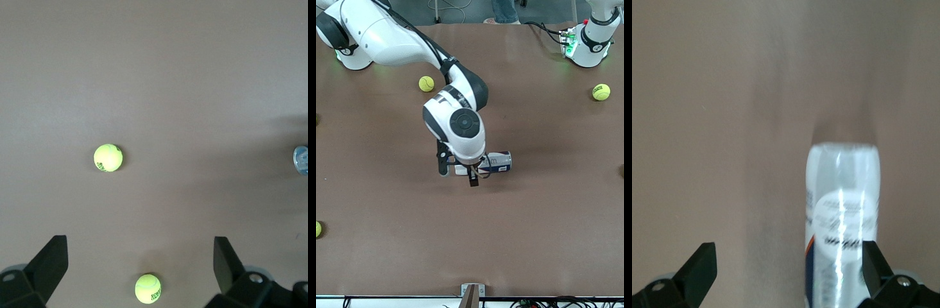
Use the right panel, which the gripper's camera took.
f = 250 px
Does the can at (842,212) lie on the left-hand or right-hand side of the gripper? -> right
How far forward must the end effector still travel before its fingertips draw even with the can at (842,212)? -> 2.6 inches
